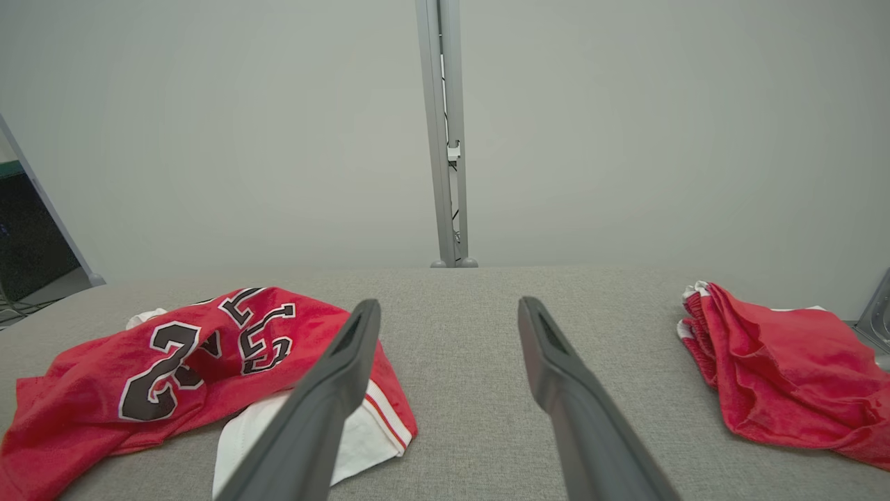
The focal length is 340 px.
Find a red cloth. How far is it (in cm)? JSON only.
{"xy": [156, 380], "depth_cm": 23.9}
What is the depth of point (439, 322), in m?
0.37
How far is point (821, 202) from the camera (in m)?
0.65
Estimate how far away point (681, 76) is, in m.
0.59
